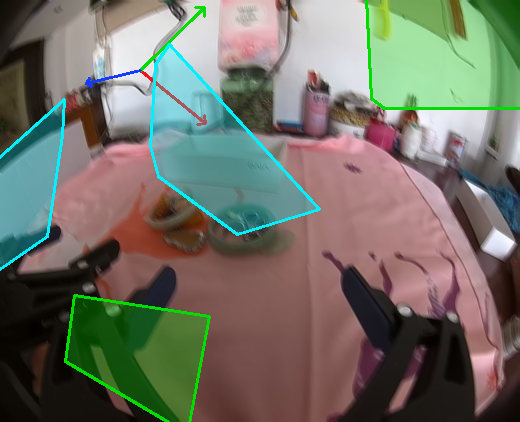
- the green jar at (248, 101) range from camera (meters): 0.37
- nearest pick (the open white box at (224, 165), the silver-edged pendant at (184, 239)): silver-edged pendant
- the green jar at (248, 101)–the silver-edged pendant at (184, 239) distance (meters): 0.32
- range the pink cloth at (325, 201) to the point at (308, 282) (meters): 0.12
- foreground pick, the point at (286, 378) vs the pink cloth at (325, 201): point at (286, 378)
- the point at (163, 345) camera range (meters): 0.11
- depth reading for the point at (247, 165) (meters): 0.25
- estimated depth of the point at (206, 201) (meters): 0.25
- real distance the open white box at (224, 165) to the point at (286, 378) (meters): 0.24
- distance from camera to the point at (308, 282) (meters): 0.16
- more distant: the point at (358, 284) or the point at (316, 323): point at (316, 323)
